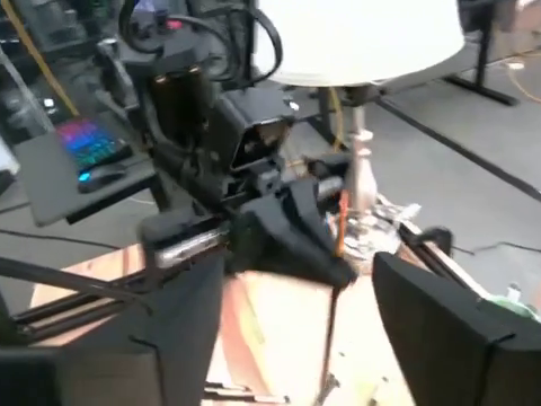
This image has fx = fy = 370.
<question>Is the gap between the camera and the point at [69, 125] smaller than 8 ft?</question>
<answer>yes</answer>
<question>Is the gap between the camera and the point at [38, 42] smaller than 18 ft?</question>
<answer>yes</answer>
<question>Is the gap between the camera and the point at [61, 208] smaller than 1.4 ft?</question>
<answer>no</answer>
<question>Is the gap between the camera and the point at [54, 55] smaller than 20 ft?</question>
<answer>yes</answer>
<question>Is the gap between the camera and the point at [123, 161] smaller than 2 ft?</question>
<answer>no</answer>
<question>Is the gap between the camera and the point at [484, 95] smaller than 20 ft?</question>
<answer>yes</answer>
